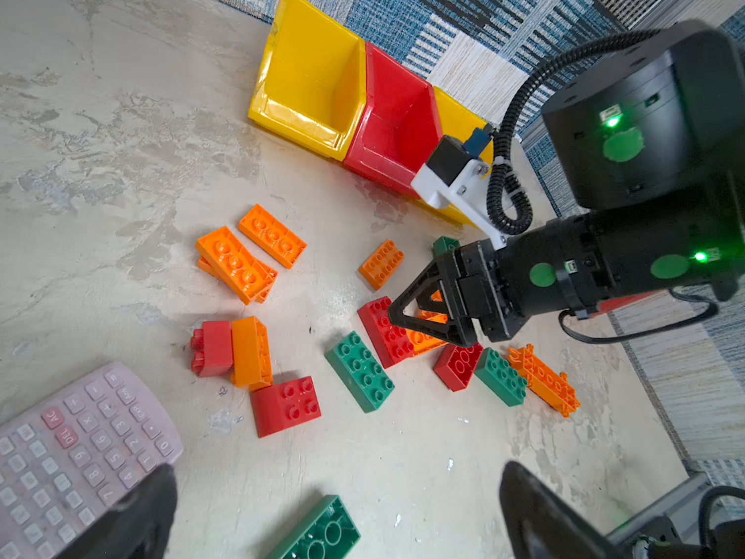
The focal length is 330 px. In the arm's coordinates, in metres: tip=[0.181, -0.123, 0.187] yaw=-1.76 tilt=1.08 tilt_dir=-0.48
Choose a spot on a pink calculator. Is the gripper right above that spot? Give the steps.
Pink calculator: at (20, 473)
Spot straight below the gripper: (211, 492)
Offset right in the picture: about -0.102 m
Offset up in the picture: about 0.008 m
Picture right, in the arm's axes = (cos(yaw), sin(yaw)) = (cos(-1.76), sin(-1.76)) = (-0.188, -0.982)
Picture up, in the arm's axes = (-sin(yaw), cos(yaw)) = (0.982, -0.188)
Move = offset right * picture right + offset up * picture up = -0.102 * (-0.188, -0.982) + 0.008 * (0.982, -0.188) = (0.027, 0.099) m
Goal = tip + move = (0.181, -0.123) + (0.027, 0.099) = (0.208, -0.024) m
Distance to move = sqrt(0.027^2 + 0.099^2) = 0.103 m
Lined up (within 0.02 m)? 0.103 >= 0.02, so no
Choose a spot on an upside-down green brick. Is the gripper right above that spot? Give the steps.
Upside-down green brick: at (310, 547)
Spot straight below the gripper: (211, 492)
Offset right in the picture: about 0.069 m
Offset up in the picture: about -0.032 m
Picture right, in the arm's axes = (cos(yaw), sin(yaw)) = (cos(-1.76), sin(-1.76)) = (-0.188, -0.982)
Picture up, in the arm's axes = (-sin(yaw), cos(yaw)) = (0.982, -0.188)
Move = offset right * picture right + offset up * picture up = 0.069 * (-0.188, -0.982) + (-0.032) * (0.982, -0.188) = (-0.044, -0.062) m
Goal = tip + move = (0.181, -0.123) + (-0.044, -0.062) = (0.137, -0.185) m
Distance to move = sqrt((-0.044)^2 + (-0.062)^2) = 0.076 m
Lined up (within 0.02 m)? 0.076 >= 0.02, so no
